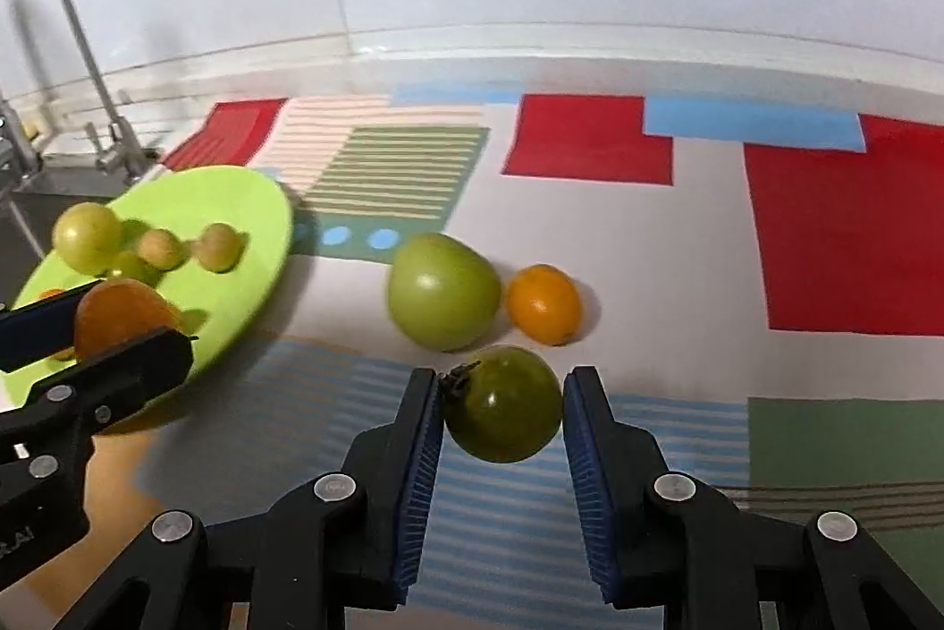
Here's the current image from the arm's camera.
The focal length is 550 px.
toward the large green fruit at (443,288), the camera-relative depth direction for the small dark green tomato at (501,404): farther
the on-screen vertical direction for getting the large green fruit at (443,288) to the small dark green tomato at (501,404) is down
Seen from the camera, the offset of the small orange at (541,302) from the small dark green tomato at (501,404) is 1 inch to the right, 0 inches up and 5 inches forward.
